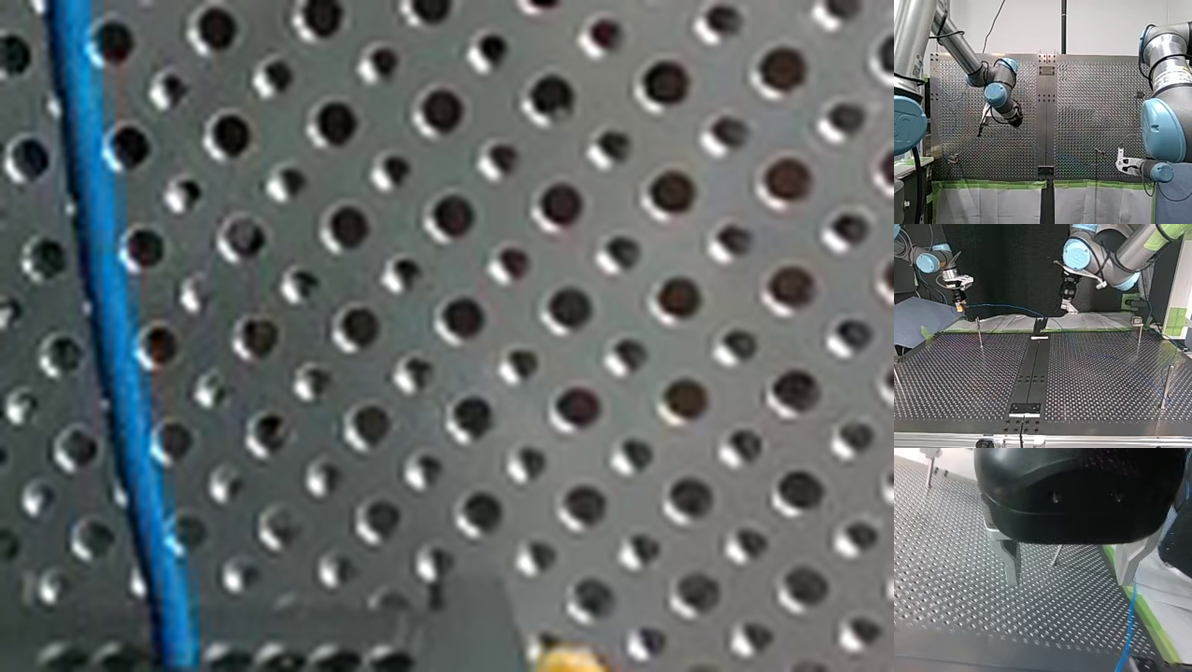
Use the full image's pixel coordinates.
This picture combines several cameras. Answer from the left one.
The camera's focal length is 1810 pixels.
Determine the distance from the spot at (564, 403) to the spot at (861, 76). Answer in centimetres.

8.0 cm.

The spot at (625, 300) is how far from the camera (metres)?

0.350 m.

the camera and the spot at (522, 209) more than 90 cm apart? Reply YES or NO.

NO.

